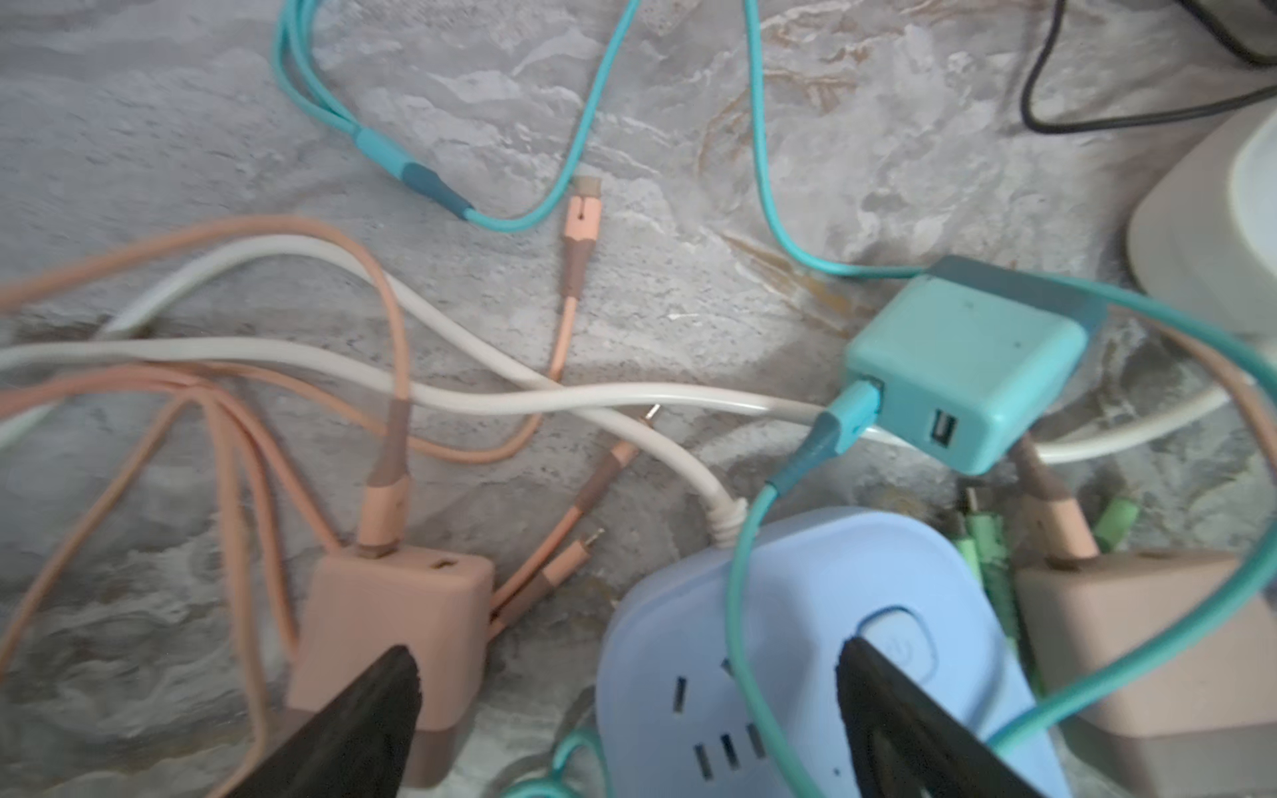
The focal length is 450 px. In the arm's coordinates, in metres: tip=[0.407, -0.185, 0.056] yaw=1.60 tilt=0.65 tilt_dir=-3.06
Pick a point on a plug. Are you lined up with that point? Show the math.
Plug: at (973, 347)
Going straight down, the gripper lands at: (625, 648)
Gap right in the image ≈ 0.085 m
Gap up in the image ≈ 0.066 m
Image right, in the arm's axes = (cos(yaw), sin(yaw)) = (cos(1.60), sin(1.60)) = (-0.029, 1.000)
Image up, in the arm's axes = (-sin(yaw), cos(yaw)) = (-1.000, -0.029)
Move = gap right × image right + gap up × image up = 0.085 × (-0.029, 1.000) + 0.066 × (-1.000, -0.029) = (-0.068, 0.083) m
New position = tip + move = (0.407, -0.185) + (-0.068, 0.083) = (0.339, -0.102) m
Length of the move = √((-0.068)² + 0.083²) = 0.107 m
Lined up (within 0.02 m)? 0.107 ≥ 0.02, so no
